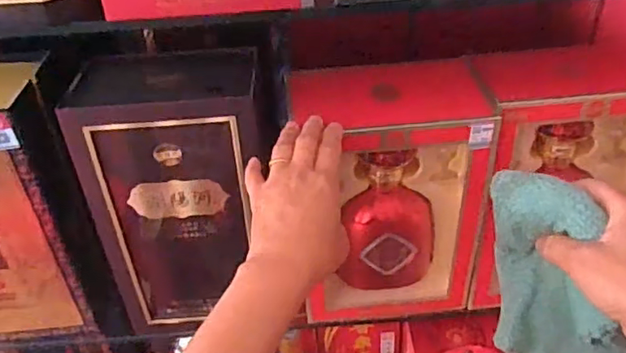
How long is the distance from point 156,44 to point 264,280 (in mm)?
273

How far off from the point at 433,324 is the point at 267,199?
1.317ft

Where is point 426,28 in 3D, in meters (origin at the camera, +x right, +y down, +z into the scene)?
(0.109, -0.142, 0.541)

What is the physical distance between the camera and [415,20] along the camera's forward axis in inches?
21.09

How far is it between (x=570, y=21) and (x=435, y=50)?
130mm

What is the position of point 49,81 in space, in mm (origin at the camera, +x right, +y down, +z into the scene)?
(-245, -88, 524)

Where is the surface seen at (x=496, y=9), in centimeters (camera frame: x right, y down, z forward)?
(17.3, -15.8, 53.3)

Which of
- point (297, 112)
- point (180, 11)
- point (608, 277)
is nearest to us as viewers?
point (608, 277)

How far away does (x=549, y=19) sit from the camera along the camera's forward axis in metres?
0.538

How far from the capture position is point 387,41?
0.543 metres

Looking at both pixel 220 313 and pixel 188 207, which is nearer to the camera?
pixel 220 313

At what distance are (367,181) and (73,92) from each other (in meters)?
0.293

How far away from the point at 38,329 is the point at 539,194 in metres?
0.572

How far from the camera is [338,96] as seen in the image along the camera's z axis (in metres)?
0.524

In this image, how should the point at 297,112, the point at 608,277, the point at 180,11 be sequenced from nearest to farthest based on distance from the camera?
the point at 608,277, the point at 180,11, the point at 297,112

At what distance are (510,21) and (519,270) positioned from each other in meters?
0.249

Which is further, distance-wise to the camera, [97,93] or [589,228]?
[97,93]

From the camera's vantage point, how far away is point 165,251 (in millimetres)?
638

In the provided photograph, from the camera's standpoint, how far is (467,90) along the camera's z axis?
53.4 cm

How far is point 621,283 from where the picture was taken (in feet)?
1.119

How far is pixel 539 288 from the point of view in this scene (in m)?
0.418

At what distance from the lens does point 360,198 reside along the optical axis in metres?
0.587

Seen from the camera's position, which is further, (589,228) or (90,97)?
(90,97)
